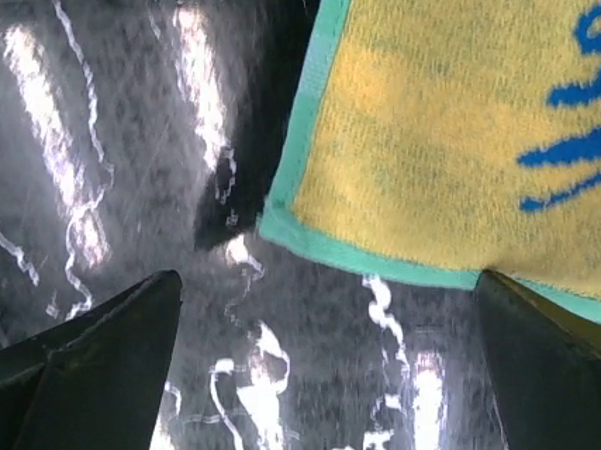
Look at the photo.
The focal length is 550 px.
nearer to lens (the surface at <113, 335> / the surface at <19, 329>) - The surface at <113, 335>
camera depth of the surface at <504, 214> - 137 millimetres
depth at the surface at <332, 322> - 168 millimetres
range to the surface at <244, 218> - 154 millimetres
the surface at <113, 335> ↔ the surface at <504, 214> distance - 95 millimetres
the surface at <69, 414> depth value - 92 millimetres
